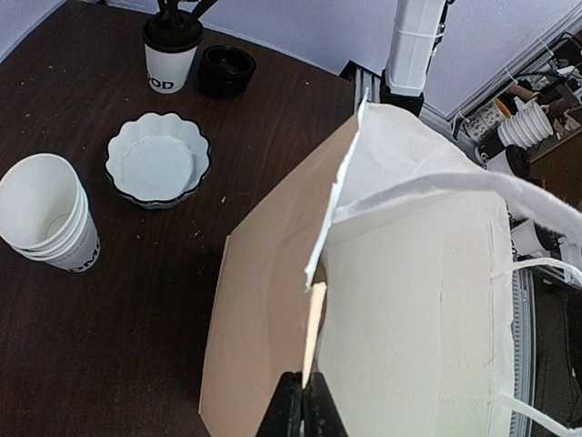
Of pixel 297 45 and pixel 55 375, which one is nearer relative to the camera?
pixel 55 375

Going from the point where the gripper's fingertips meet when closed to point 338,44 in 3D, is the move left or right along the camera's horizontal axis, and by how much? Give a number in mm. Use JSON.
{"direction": "right", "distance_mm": 86}

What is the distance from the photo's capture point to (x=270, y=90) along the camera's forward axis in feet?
1.678

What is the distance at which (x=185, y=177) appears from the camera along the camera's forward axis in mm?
387

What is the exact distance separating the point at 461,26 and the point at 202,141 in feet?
1.855

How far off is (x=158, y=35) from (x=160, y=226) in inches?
10.06

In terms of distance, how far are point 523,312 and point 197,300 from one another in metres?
0.702

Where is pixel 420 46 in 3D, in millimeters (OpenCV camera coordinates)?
(159, -238, 333)

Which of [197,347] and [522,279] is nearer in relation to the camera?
[197,347]

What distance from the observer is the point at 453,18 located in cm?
47.1

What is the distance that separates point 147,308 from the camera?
322 mm

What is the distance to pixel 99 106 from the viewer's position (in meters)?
0.379

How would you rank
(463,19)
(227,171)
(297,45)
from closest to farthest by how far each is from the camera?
(227,171) < (463,19) < (297,45)

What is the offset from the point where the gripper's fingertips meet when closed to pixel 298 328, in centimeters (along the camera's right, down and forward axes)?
(-0.1, -2.0, 0.4)

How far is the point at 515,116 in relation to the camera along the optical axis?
22.63 inches

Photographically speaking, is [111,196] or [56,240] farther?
[111,196]

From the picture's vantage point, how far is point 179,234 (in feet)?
1.205

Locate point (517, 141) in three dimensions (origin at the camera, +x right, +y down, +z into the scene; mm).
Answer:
(515, -204, 577)

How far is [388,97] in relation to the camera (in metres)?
0.422

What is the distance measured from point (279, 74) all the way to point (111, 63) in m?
0.315

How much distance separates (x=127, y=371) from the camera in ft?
0.940

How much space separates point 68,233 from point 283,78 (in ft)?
1.527

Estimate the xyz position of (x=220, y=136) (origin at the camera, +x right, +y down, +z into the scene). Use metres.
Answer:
(-0.120, -0.139, 0.440)

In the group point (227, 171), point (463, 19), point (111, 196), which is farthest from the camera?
point (463, 19)

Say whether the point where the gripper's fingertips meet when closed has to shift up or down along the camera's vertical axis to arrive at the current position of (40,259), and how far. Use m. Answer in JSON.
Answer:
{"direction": "up", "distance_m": 0.026}

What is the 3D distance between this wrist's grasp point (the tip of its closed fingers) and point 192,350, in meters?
0.279

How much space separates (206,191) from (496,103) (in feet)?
2.399
